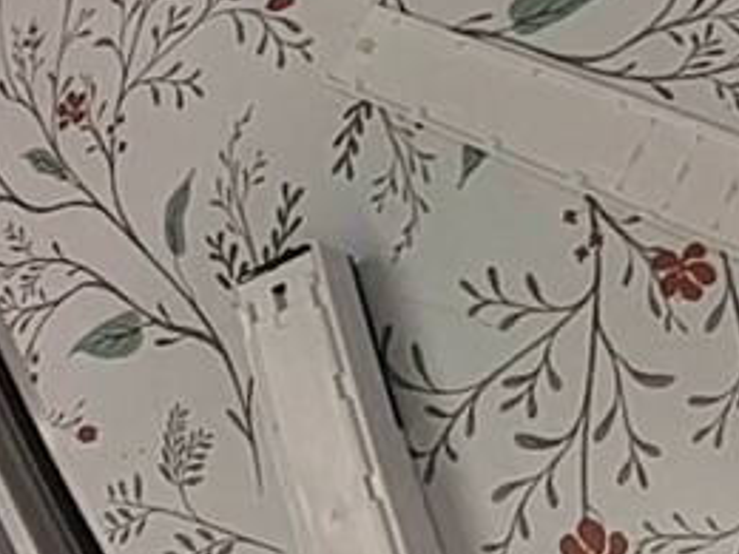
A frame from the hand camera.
<question>What's the z-distance of the surface at (245, 424) from the camera?
Options: 28.1 centimetres | 55.0 centimetres</question>
<answer>28.1 centimetres</answer>
<question>What's the distance to the surface at (518, 322) from the camera position?
Options: 37.5 centimetres | 56.6 centimetres | 85.5 centimetres | 24.8 centimetres</question>
<answer>24.8 centimetres</answer>
<question>20 centimetres: is the surface at (180, 328) farther than that from the camera?
Options: No | Yes</question>
<answer>Yes</answer>
<question>How do the surface at (606, 430) and the surface at (129, 103) compare, which is closer to the camera?
Options: the surface at (606, 430) | the surface at (129, 103)</question>
<answer>the surface at (606, 430)</answer>
<question>Camera-to-surface at (189, 69) range?
Options: 32.7 centimetres | 49.1 centimetres</question>
<answer>32.7 centimetres</answer>
<question>i need the depth for the surface at (299, 157)
Options: 5.1 centimetres | 29.4 centimetres | 16.4 centimetres | 9.1 centimetres</question>
<answer>29.4 centimetres</answer>
